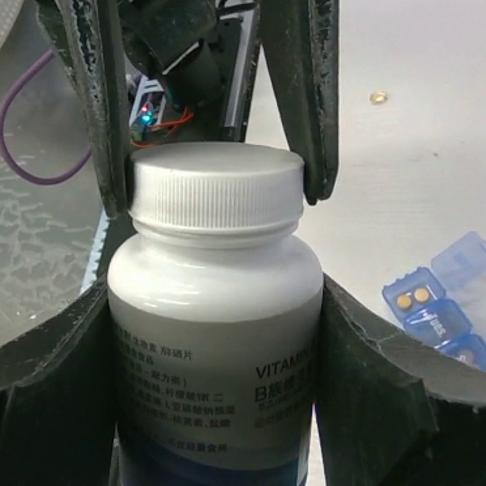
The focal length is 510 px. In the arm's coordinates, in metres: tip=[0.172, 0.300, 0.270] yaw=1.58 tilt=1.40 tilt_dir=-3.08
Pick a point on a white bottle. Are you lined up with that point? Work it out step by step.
White bottle: at (214, 286)
Going straight down, the gripper lands at: (218, 280)
Offset right in the picture ~ 0.015 m
Offset up in the picture ~ -0.021 m
Picture right, in the arm's axes = (cos(yaw), sin(yaw)) = (cos(1.58), sin(1.58)) = (-0.009, 1.000)
Picture up, in the arm's axes = (-sin(yaw), cos(yaw)) = (-1.000, -0.009)
Move = offset right * picture right + offset up * picture up = 0.015 * (-0.009, 1.000) + (-0.021) * (-1.000, -0.009) = (0.021, 0.015) m
New position = tip + move = (0.172, 0.300) + (0.021, 0.015) = (0.193, 0.315) m
Distance to move = sqrt(0.021**2 + 0.015**2) = 0.026 m
Lined up (within 0.02 m)? 0.026 >= 0.02, so no
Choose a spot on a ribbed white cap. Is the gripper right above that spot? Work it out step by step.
Ribbed white cap: at (194, 187)
Going straight down, the gripper lands at: (218, 280)
Offset right in the picture ~ 0.014 m (as if seen from straight overhead; perspective puts the point's pixel left of the landing spot)
Offset up in the picture ~ -0.005 m (as if seen from straight overhead; perspective puts the point's pixel above the landing spot)
Picture right, in the arm's axes = (cos(yaw), sin(yaw)) = (cos(1.58), sin(1.58)) = (-0.009, 1.000)
Picture up, in the arm's axes = (-sin(yaw), cos(yaw)) = (-1.000, -0.009)
Move = offset right * picture right + offset up * picture up = 0.014 * (-0.009, 1.000) + (-0.005) * (-1.000, -0.009) = (0.005, 0.014) m
New position = tip + move = (0.172, 0.300) + (0.005, 0.014) = (0.177, 0.314) m
Distance to move = sqrt(0.005**2 + 0.014**2) = 0.015 m
Lined up (within 0.02 m)? 0.015 < 0.02, so yes
